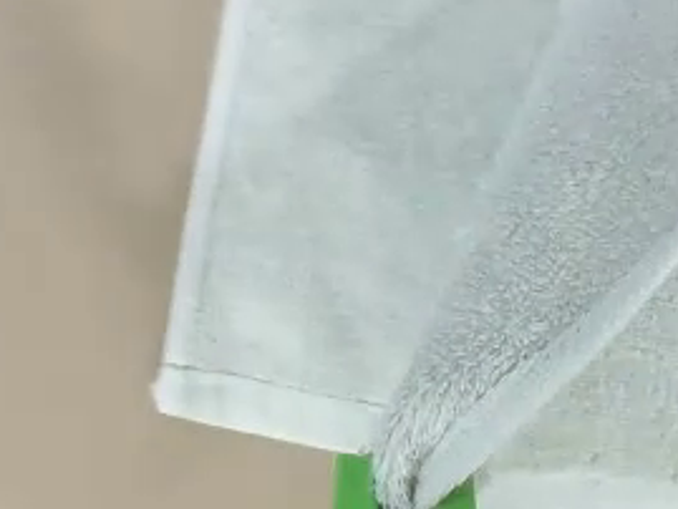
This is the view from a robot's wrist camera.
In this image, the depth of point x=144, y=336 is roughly 25.8 centimetres.
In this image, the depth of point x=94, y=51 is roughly 24.3 centimetres.
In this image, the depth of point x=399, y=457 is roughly 14.2 centimetres.
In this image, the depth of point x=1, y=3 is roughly 24.2 centimetres.
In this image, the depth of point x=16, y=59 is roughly 24.4 centimetres.
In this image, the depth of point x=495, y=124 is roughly 24.0 centimetres.
